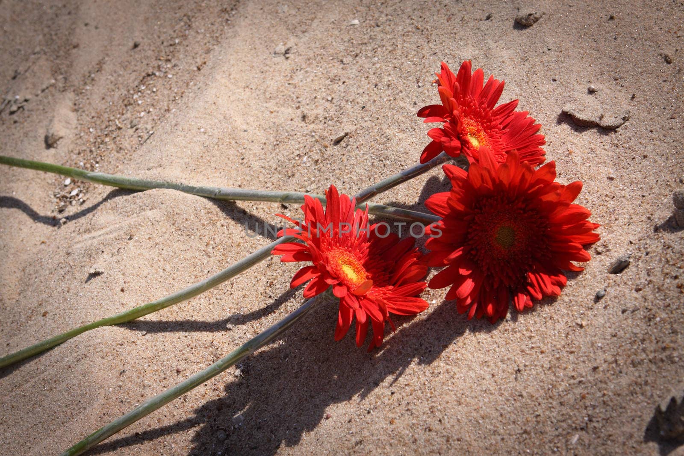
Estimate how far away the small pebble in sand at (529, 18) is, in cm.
79.3
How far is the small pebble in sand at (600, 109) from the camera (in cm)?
73.2
